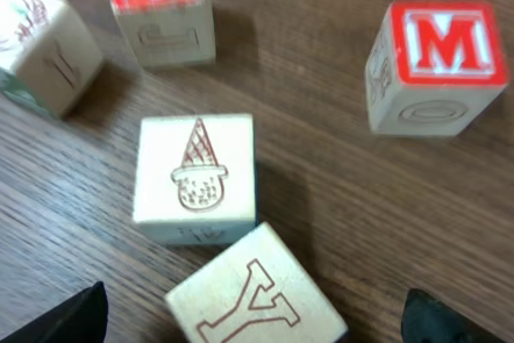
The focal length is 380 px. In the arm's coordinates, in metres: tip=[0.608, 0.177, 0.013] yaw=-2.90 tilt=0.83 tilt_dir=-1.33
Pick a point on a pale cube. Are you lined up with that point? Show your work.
Pale cube: pixel (194, 183)
Spot straight below the gripper: (253, 307)
Gap right in the picture ≈ -0.016 m
Gap up in the picture ≈ 0.031 m
Picture right, in the arm's axes = (cos(yaw), sin(yaw)) = (cos(-2.90), sin(-2.90)) = (-0.971, -0.239)
Picture up, in the arm's axes = (-sin(yaw), cos(yaw)) = (0.239, -0.971)
Move = gap right × picture right + gap up × picture up = -0.016 × (-0.971, -0.239) + 0.031 × (0.239, -0.971) = (0.023, -0.026) m
Target = tip + move = (0.608, 0.177) + (0.023, -0.026) = (0.631, 0.151) m
Length of the move = √(0.023² + (-0.026)²) = 0.035 m
Lined up (within 0.02 m)? 0.035 ≥ 0.02, so no
